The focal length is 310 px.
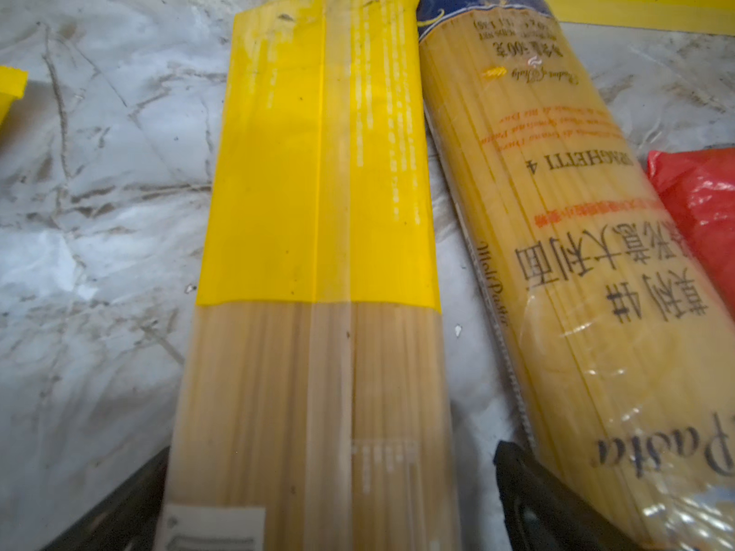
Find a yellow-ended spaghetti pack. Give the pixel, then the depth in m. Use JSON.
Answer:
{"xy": [317, 191], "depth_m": 0.100}

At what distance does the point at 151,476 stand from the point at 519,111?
0.546 feet

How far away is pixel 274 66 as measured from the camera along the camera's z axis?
0.389 feet

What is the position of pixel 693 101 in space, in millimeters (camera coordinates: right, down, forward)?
(179, -89, 192)

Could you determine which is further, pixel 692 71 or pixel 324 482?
pixel 692 71

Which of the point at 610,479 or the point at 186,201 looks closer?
the point at 610,479

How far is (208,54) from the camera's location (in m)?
0.154

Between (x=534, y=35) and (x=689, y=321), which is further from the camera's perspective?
(x=534, y=35)

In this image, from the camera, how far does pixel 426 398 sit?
80mm

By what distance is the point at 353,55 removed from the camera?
0.124m

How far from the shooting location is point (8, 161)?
118 mm

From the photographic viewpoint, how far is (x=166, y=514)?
0.065m

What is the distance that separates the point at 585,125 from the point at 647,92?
9.8 cm

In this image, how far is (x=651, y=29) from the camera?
0.211 m

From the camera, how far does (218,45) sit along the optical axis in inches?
6.21

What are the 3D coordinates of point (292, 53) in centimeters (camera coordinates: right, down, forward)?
(-3.0, -8.0, 12.1)

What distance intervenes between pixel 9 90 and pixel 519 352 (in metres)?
0.215

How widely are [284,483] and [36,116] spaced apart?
17.9 centimetres
